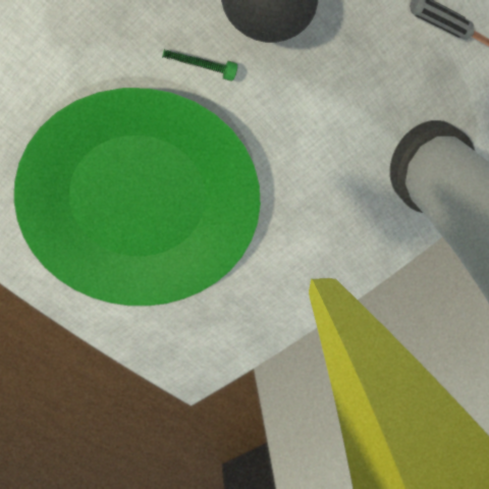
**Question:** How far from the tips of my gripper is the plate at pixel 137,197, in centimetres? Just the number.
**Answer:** 27.3

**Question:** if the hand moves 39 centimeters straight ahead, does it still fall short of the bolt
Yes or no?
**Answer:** no

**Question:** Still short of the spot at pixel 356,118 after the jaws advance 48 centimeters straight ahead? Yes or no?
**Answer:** no

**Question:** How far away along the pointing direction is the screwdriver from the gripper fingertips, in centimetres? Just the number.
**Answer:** 24.2

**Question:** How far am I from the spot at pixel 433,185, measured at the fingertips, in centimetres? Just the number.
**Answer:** 29.3

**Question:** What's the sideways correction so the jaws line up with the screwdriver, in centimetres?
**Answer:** right: 23.7

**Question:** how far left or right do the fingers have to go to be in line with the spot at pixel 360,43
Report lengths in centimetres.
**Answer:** right: 15.7

